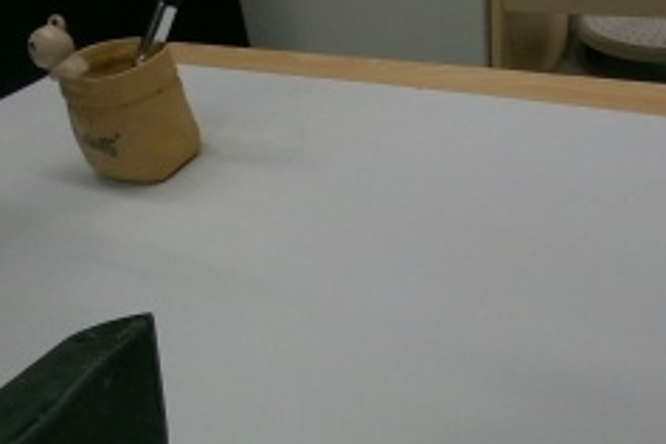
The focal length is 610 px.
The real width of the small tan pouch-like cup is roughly 7.8 centimeters.
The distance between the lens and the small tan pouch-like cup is 39.1 centimeters.
